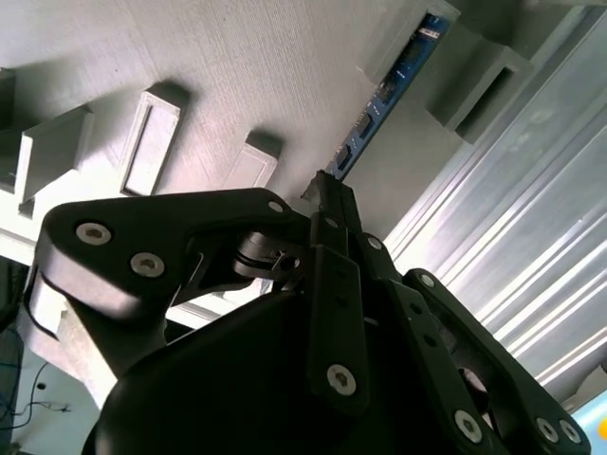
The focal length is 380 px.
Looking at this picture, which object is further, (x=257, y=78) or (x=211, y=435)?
(x=257, y=78)

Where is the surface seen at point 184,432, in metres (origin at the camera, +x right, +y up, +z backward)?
(-0.017, -0.030, -0.054)

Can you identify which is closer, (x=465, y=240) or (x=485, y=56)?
(x=485, y=56)

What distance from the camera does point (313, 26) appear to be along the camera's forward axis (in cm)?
15.2

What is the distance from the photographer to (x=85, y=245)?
72mm

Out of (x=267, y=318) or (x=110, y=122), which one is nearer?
(x=267, y=318)

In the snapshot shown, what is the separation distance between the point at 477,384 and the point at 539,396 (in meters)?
0.014

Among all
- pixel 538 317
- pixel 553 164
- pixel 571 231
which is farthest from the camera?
pixel 538 317

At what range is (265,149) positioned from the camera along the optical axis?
0.563 feet

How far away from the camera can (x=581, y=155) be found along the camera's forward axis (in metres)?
0.183

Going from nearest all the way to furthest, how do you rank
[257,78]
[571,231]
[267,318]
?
[267,318], [257,78], [571,231]

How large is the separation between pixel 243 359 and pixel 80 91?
0.158m

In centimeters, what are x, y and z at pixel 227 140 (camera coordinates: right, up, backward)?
(-3.6, 4.0, -17.8)

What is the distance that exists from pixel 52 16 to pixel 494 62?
6.90 inches

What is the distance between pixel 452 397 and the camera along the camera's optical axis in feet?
0.239

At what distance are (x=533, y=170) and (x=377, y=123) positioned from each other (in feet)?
0.314

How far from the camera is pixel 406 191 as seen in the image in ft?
0.627

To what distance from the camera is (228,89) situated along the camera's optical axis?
166mm

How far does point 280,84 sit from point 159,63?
0.172 ft

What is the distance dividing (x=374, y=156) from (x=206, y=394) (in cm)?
14.4

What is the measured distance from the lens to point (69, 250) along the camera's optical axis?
0.227ft

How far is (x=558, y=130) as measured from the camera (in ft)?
0.580

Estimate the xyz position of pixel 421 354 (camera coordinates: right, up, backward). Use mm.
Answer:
(25, -28, -80)
